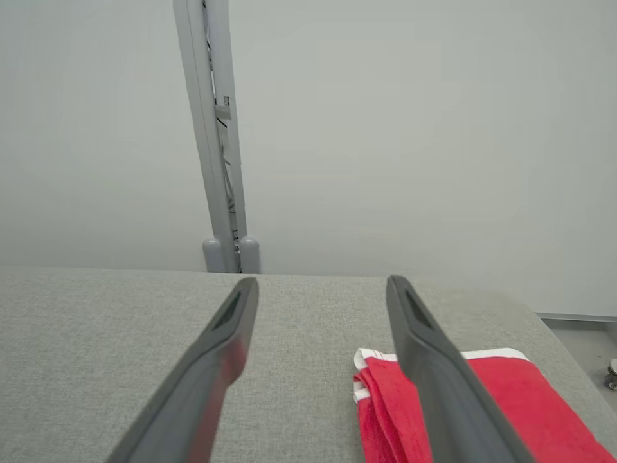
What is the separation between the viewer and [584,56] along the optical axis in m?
0.452

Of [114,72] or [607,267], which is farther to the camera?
[607,267]

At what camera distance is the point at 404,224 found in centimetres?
62.0

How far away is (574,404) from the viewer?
0.238m

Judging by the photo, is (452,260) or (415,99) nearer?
(415,99)

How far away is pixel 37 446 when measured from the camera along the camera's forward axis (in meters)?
0.188

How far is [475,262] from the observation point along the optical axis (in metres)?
0.656

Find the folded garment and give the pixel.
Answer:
(503, 393)

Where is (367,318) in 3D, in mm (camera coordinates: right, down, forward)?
(59, 88, 312)

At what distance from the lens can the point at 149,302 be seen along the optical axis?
315mm

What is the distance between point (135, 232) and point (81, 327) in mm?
406

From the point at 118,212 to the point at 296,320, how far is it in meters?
0.497

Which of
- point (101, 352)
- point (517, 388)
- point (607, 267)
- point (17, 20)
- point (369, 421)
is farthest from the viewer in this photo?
point (607, 267)

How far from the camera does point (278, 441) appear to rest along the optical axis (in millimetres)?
202

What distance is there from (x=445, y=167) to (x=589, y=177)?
10.22 inches

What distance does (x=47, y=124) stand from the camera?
1.772 feet

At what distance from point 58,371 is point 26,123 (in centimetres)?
50.4

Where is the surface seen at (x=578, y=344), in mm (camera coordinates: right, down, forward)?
(663, 276, 723)
